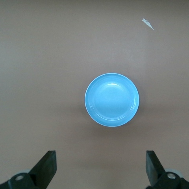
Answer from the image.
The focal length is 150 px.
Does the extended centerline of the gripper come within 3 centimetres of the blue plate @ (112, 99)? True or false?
True.

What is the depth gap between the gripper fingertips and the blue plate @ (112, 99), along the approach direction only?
Moving straight along its axis, the tool tip reaches the level of the blue plate @ (112, 99) after 0.406 metres.

